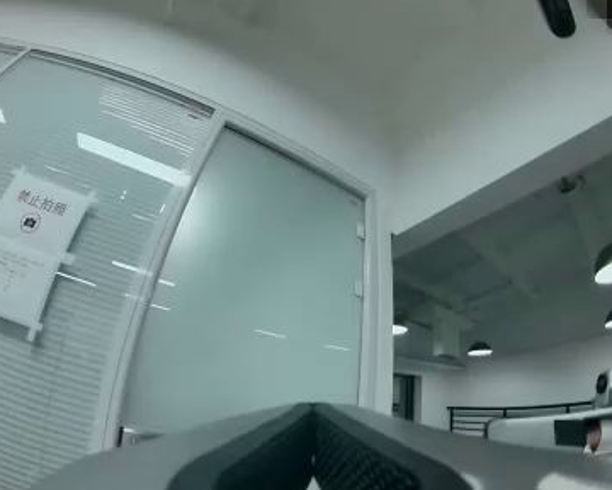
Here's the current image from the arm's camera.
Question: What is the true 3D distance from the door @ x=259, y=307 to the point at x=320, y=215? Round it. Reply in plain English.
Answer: My estimate is 0.5 metres.

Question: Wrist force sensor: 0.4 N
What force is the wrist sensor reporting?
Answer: 0.4 N

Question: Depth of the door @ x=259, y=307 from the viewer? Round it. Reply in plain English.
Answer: Roughly 0.9 metres.

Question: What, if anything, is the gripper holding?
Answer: The gripper doesn't appear to be holding anything.

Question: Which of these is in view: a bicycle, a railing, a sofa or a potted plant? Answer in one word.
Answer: Railing

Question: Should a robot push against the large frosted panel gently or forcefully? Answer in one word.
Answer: Gently

